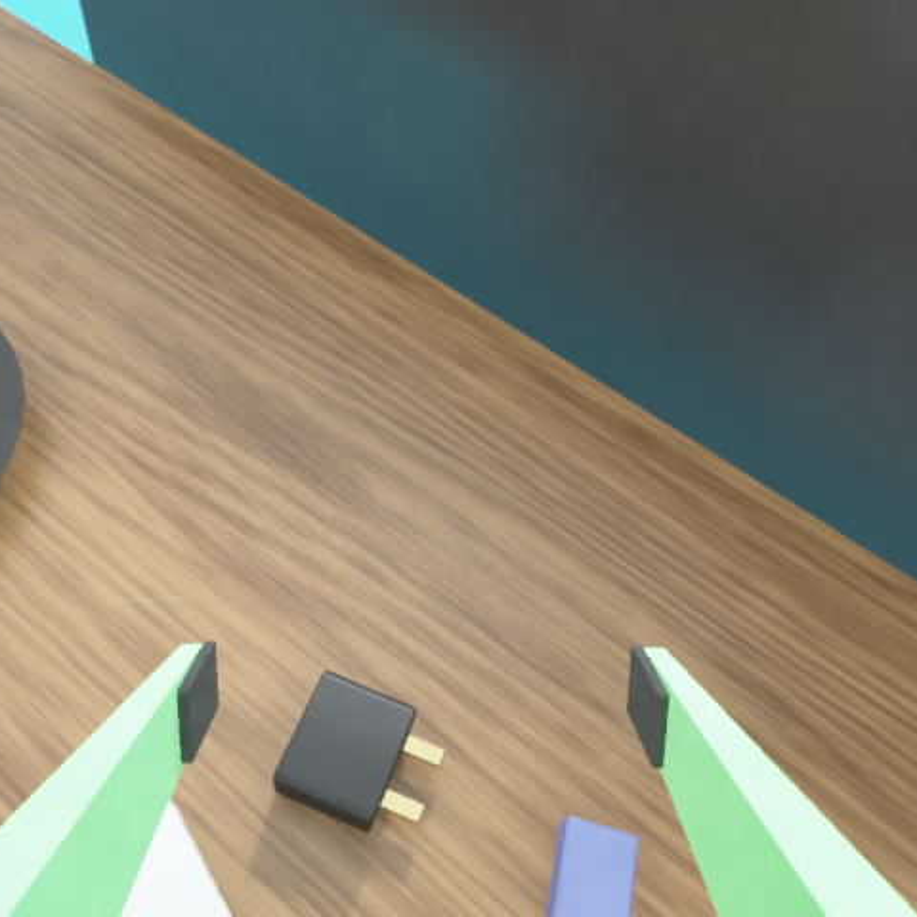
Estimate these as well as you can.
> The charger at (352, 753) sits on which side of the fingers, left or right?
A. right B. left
B
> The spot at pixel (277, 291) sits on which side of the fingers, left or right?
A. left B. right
A
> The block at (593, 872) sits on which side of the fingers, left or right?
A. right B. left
A
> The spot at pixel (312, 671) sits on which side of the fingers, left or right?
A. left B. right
A
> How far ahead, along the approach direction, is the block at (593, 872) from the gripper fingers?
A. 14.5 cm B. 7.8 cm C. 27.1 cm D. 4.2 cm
A
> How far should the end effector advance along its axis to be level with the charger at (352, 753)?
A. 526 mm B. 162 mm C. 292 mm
B
